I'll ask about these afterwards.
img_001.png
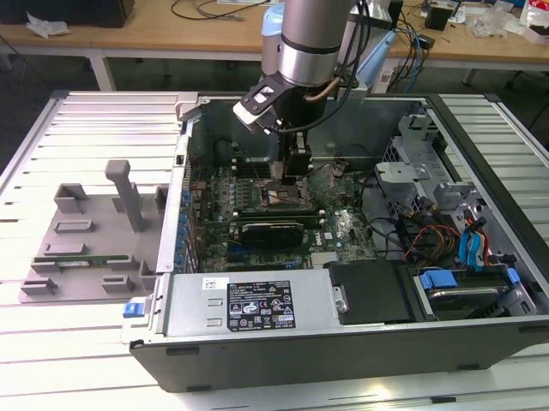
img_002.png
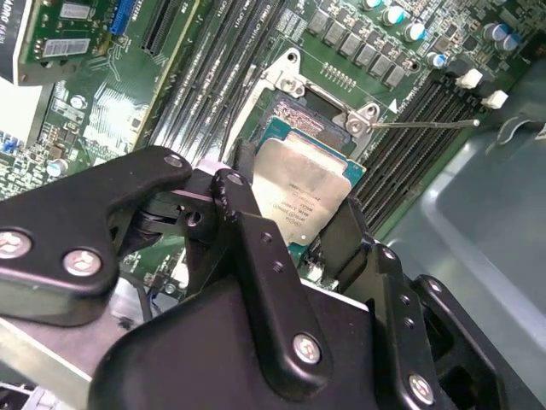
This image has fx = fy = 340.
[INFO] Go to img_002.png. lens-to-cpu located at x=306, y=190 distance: 142 mm.
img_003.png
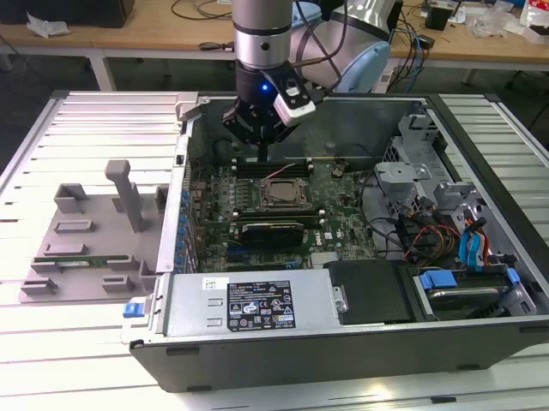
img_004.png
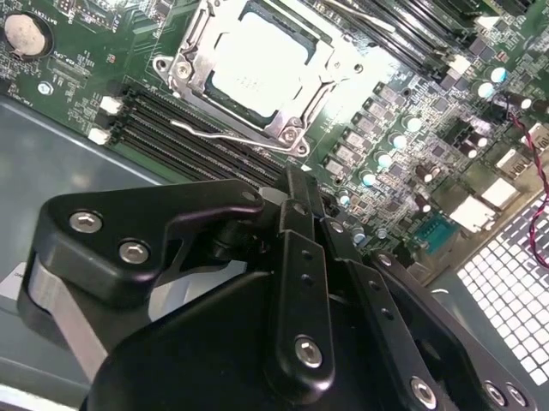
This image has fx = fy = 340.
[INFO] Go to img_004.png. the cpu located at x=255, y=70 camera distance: 185 mm.
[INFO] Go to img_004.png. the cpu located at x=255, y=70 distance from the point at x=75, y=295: 152 mm.
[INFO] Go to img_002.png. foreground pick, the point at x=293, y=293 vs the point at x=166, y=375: The point at x=166, y=375.
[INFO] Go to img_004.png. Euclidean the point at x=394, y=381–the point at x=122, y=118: 191 mm.
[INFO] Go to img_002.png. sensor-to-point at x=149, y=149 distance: 103 mm.
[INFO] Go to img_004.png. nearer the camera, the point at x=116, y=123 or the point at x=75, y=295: The point at x=75, y=295.
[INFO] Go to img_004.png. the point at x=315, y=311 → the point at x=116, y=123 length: 169 mm.
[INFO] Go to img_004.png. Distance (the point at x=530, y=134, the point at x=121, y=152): 245 mm.
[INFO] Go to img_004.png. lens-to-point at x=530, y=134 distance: 194 mm.
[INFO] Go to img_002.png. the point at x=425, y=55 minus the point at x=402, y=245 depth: -35 mm.
